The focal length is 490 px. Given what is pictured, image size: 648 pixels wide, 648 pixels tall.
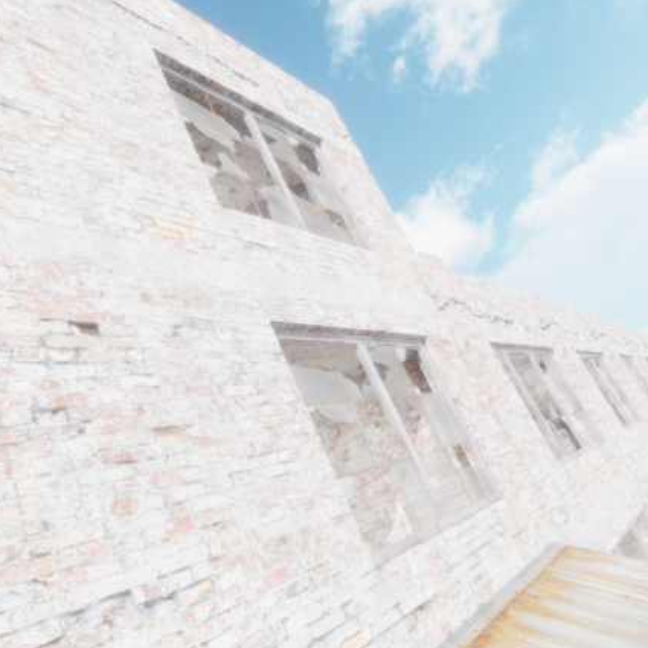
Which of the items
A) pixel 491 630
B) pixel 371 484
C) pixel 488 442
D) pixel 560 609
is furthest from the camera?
pixel 371 484

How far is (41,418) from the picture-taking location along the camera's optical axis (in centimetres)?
265

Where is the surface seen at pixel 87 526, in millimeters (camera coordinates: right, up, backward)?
(-1147, -1011, -2439)

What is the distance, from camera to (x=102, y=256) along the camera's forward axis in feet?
11.8

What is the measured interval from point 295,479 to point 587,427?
27.0ft

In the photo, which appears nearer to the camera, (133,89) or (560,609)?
(560,609)

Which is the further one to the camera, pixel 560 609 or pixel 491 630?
pixel 560 609

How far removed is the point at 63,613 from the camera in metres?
2.15

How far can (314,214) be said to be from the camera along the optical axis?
8731mm

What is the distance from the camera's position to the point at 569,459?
726cm

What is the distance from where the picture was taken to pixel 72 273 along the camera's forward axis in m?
3.35

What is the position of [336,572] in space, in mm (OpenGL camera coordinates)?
(85, -1691, -3127)

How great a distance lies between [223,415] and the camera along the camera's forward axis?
133 inches

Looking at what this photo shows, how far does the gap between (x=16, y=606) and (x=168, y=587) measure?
65cm

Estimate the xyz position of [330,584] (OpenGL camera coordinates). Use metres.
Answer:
(0.04, -1.73, -3.04)

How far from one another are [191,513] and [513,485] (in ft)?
13.2

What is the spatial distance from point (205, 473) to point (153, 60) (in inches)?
181

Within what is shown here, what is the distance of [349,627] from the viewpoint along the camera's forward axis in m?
2.93

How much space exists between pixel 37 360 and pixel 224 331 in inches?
52.0

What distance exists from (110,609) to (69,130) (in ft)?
11.4

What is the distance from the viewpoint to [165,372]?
10.8ft

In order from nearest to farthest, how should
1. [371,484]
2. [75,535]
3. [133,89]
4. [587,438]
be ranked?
[75,535]
[133,89]
[371,484]
[587,438]

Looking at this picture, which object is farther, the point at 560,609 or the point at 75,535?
the point at 560,609
